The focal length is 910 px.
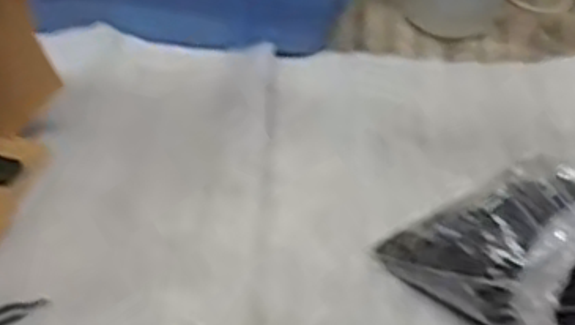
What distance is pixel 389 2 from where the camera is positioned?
634 mm

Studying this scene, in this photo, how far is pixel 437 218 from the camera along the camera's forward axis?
44.5cm

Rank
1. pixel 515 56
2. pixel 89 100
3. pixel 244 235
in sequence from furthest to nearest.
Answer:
pixel 515 56 → pixel 89 100 → pixel 244 235

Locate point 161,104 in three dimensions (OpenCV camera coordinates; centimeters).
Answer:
(-7.3, -3.3, 53.3)

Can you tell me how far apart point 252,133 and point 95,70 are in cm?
10.8

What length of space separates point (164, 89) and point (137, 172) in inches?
2.91

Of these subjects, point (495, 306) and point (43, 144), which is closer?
point (495, 306)

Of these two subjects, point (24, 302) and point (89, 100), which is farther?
point (89, 100)

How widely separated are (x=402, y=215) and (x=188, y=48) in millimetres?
184

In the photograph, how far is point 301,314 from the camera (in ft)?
1.422

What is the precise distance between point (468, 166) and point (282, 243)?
0.403 ft

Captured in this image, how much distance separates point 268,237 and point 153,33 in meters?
0.178

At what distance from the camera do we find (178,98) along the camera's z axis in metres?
0.539

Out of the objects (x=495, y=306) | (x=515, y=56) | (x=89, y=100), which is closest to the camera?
(x=495, y=306)

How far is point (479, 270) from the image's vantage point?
0.408 m

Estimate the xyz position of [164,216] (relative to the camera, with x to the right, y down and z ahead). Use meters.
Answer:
(-0.062, 0.028, 0.469)

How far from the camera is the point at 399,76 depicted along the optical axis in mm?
568

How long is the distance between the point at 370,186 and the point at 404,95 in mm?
81

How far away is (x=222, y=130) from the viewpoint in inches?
20.44

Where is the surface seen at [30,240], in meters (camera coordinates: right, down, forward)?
(-0.125, 0.038, 0.453)

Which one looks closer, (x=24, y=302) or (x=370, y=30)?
(x=24, y=302)

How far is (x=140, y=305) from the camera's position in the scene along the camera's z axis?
42.9 centimetres

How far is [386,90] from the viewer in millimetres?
557
